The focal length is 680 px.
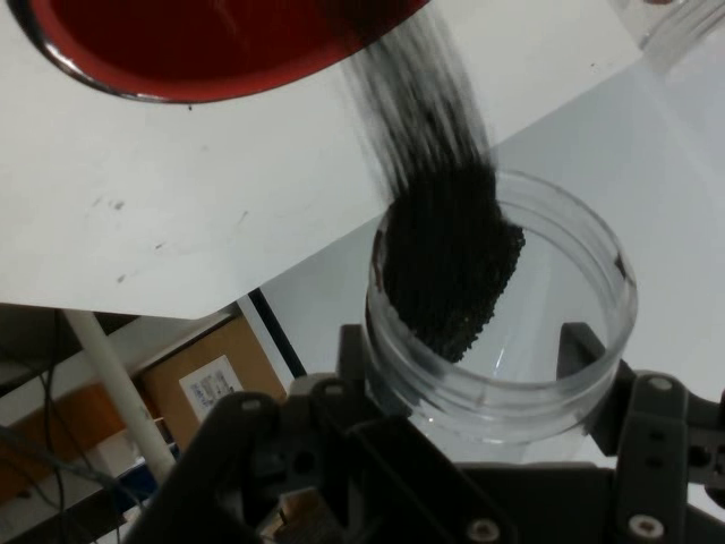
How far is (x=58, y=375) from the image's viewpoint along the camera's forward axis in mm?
1148

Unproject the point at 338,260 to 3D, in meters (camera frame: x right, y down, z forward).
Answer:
(-0.042, -0.018, 1.139)

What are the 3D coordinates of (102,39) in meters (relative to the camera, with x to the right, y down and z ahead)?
(-0.066, -0.059, 0.176)

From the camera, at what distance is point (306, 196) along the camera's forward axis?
567 millimetres

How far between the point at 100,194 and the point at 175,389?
3.227 feet

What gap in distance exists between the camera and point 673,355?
0.998 meters

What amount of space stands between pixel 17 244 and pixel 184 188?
0.319 feet

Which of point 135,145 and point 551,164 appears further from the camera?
point 551,164

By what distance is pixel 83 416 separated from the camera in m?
1.142

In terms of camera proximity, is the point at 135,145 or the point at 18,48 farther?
the point at 135,145

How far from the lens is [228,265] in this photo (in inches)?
24.79

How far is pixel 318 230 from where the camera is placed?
0.693 meters

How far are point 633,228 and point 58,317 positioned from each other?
963 mm

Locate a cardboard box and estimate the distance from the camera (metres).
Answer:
(210, 385), 1.284 metres

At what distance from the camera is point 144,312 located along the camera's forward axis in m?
0.629

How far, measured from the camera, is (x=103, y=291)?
1.693 feet

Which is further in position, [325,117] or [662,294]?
[662,294]

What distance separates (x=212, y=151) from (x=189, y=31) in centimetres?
18.9
